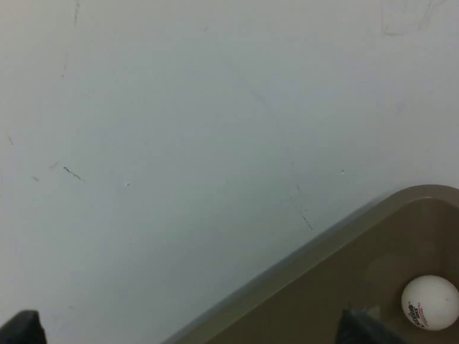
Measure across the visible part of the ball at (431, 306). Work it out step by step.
True span ≈ 3.9 cm
Opposite edges: (431, 275), (431, 330)
Span in the image = 330 - 275 = 55 px
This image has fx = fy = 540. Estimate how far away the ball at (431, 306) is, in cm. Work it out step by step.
Depth = focal length × true span / span in the image = 540 × 3.9 / 55 = 38.3 cm
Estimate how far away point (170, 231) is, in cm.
35.0
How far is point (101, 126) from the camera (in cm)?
29.4
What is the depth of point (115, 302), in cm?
35.6
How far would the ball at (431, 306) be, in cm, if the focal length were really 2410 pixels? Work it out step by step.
Depth = focal length × true span / span in the image = 2410 × 3.9 / 55 = 170.9 cm
